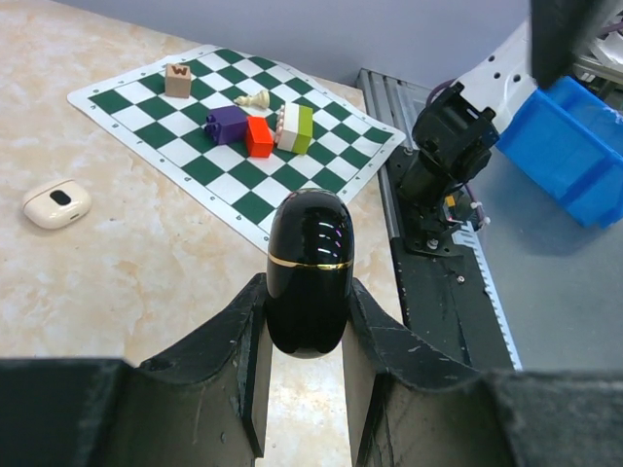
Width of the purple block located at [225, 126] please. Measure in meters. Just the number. 0.05
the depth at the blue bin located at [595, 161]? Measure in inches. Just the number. 24
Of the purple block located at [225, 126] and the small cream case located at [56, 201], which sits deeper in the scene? purple block
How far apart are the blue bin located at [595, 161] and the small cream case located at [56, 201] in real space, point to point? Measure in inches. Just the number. 27
